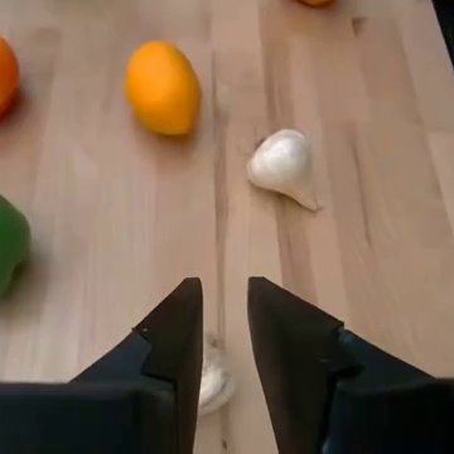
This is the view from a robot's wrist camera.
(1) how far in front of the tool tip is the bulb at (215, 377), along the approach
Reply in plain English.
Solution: Along the tool axis, the bulb at (215, 377) sits beyond the tool tip by 4.6 in.
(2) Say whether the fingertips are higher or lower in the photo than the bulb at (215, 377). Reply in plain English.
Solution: The fingertips are higher in the photo.
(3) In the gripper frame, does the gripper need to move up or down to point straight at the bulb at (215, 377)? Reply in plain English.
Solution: To aim directly at the bulb at (215, 377), the end effector must shift, in its own frame, down.
